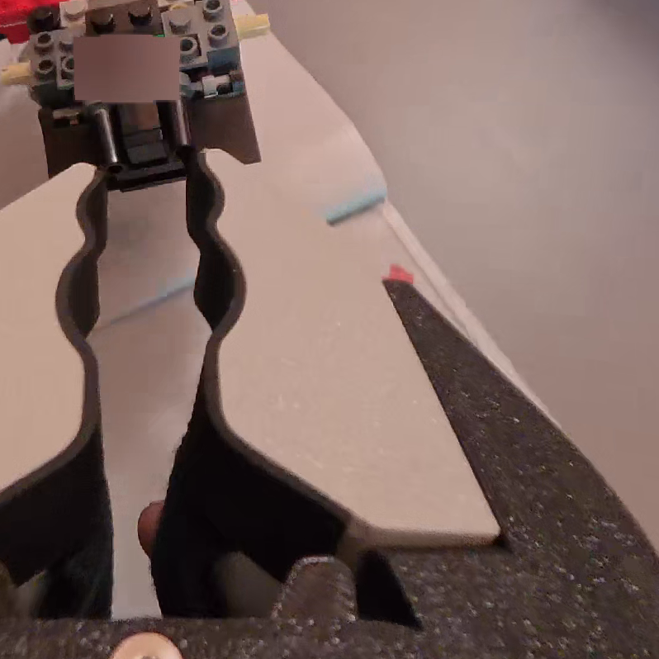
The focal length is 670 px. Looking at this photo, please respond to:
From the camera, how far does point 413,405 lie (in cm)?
8.3

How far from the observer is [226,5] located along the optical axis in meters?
0.147

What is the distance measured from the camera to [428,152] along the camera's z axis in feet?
0.725

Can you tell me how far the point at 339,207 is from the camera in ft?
0.672

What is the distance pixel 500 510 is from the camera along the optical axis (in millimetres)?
75

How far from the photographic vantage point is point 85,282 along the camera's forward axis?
0.307 feet

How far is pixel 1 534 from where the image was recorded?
64 mm

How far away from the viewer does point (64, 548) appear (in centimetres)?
7.5

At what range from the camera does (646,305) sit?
0.681ft
